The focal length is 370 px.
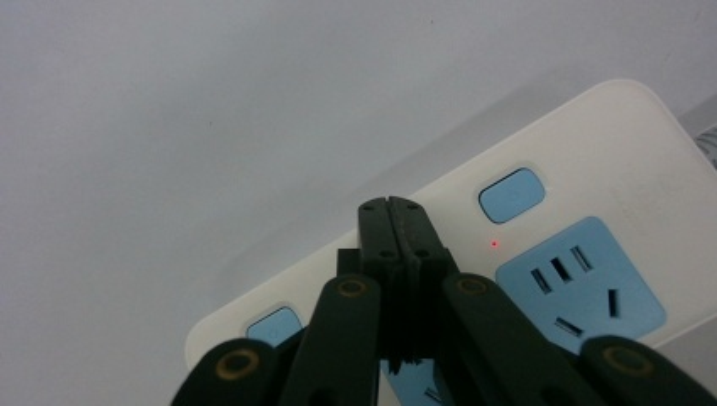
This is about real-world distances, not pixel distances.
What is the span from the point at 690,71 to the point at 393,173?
11.3 centimetres

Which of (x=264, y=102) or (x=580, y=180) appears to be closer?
(x=580, y=180)

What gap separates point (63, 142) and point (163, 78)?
2.20 inches

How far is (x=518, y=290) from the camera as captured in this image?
0.344 ft

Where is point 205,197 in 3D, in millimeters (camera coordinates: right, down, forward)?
(-64, -3, 154)

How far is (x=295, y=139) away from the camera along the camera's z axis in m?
0.151

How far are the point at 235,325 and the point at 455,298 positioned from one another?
7.9cm

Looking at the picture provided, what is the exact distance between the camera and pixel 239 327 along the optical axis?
11.7 centimetres

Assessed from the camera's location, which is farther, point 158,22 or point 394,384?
point 158,22

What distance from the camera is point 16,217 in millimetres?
166

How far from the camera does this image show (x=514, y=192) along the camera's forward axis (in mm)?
108

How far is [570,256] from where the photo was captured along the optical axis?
104 mm

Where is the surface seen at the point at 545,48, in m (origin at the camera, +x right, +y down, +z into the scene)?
(0.071, -0.059, 0.140)

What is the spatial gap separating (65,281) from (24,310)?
0.90 inches

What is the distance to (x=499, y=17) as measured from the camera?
0.470ft

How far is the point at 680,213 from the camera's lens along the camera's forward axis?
3.97 inches

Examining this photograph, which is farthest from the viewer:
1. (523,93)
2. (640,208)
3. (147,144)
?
(147,144)

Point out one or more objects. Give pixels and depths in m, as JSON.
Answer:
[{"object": "strip", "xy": [591, 153], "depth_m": 0.106}, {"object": "blue switch button", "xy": [511, 197], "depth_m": 0.108}]
